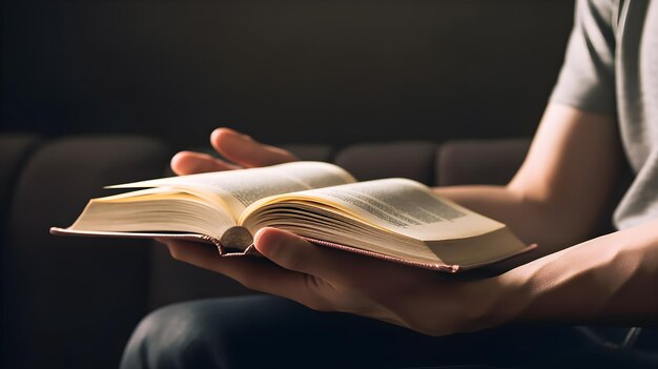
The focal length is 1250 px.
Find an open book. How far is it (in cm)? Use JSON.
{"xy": [303, 212], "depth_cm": 65.5}
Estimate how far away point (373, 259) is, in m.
0.64
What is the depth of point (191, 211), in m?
0.68
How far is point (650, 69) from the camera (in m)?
0.88
